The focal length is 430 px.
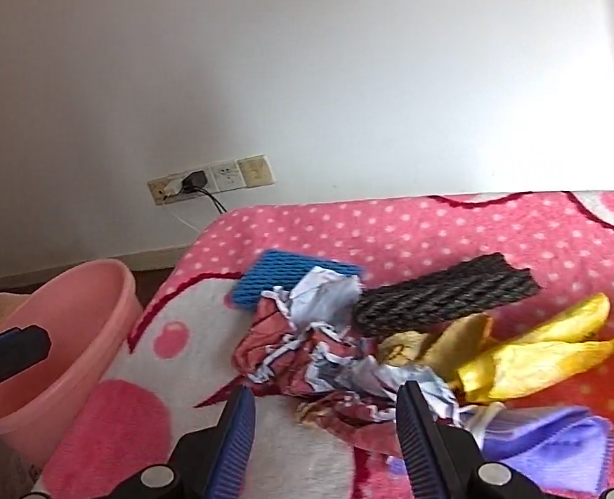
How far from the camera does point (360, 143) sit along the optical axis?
40.82 inches

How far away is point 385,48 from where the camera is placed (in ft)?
2.87

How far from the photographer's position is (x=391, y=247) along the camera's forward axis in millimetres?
321

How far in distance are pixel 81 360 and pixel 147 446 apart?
0.296ft

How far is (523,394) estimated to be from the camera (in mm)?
173

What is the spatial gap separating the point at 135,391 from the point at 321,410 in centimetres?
15.2

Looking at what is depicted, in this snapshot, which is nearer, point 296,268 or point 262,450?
point 262,450

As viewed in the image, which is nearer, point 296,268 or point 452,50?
point 296,268

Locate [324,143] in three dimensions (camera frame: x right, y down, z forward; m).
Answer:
(0.041, -0.267, 1.065)

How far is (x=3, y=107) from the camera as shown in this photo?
1.27 m

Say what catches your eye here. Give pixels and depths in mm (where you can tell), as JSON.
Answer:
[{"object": "purple cloth", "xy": [556, 446], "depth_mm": 143}, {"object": "black foam net", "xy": [444, 295]}, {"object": "blue foam net", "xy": [293, 274]}, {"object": "pink bucket", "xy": [79, 344]}]

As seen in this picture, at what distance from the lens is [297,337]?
0.790 ft

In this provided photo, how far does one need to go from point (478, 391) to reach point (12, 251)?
228.7 cm

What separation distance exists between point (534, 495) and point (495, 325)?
183 millimetres

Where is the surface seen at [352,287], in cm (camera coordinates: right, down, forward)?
(2.5, 2.0, 23.6)

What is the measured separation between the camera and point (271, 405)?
0.24 m

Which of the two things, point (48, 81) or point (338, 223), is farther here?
point (48, 81)

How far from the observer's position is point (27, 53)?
3.632ft
